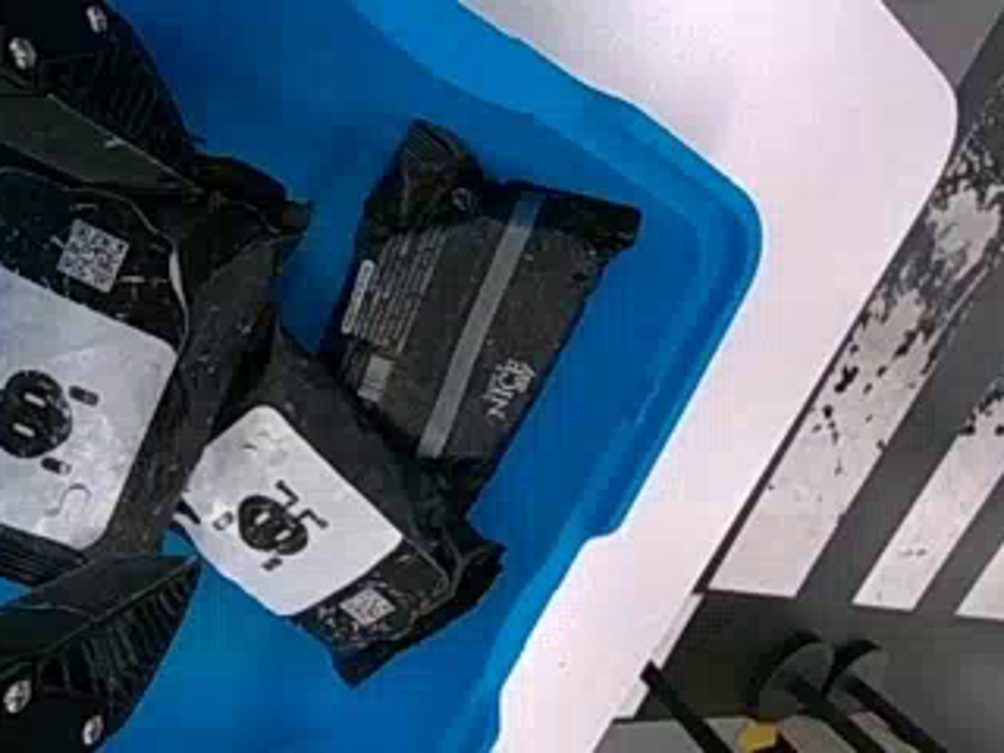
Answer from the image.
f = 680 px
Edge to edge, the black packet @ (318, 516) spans 0.067 m.
